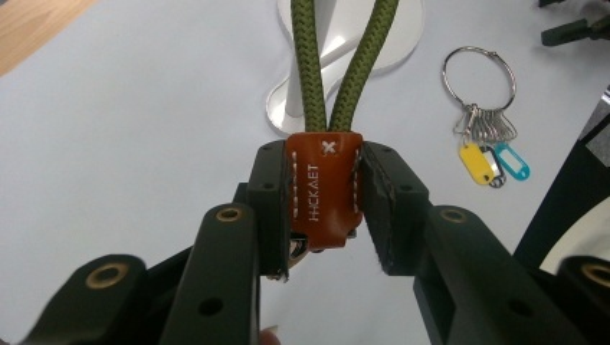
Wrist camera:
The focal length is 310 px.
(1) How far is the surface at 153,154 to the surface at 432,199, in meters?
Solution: 0.282 m
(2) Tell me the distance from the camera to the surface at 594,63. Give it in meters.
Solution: 0.388 m
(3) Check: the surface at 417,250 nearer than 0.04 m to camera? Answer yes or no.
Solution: no
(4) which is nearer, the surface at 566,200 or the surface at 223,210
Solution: the surface at 223,210
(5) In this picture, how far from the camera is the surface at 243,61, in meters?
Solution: 0.327 m
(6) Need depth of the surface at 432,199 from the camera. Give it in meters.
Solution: 0.324 m
